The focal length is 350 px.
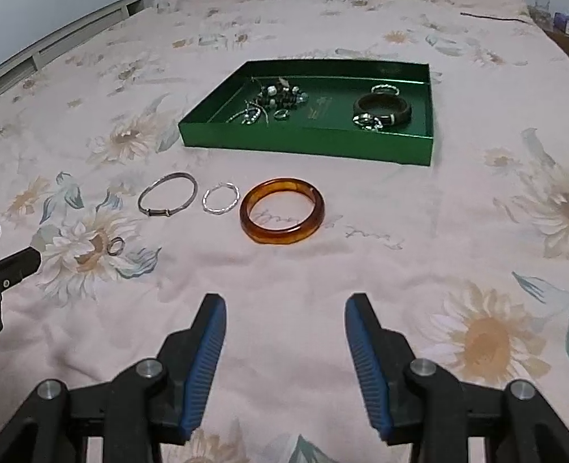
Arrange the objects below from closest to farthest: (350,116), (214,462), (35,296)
1. (214,462)
2. (35,296)
3. (350,116)

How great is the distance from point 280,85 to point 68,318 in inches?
16.23

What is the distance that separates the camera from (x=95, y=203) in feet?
1.201

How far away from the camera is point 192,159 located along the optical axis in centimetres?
39.9

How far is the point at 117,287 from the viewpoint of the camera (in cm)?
28.1

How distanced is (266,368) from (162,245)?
156 millimetres

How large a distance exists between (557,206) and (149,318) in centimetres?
38.1

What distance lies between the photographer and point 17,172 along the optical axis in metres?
0.471

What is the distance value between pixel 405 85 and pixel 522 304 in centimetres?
37.2

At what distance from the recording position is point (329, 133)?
34.4 cm

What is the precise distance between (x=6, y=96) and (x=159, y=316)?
3.970 feet

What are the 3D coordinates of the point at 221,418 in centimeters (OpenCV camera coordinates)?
(-4.0, 12.1, 19.8)

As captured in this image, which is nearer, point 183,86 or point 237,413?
point 237,413

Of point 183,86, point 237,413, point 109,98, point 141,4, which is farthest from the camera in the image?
point 141,4

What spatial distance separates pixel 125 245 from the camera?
315mm

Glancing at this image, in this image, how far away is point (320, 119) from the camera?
42.0 cm

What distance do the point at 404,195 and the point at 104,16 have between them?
2271 millimetres

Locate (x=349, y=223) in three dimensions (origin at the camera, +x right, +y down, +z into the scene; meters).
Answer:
(0.055, -0.007, 0.294)

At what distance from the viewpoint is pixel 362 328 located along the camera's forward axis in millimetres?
96

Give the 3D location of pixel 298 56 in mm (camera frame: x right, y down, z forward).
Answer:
(27, -326, 591)

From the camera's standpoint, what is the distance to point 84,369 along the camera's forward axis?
229mm

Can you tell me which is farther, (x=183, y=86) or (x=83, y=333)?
(x=183, y=86)

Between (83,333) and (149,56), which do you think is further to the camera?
(149,56)
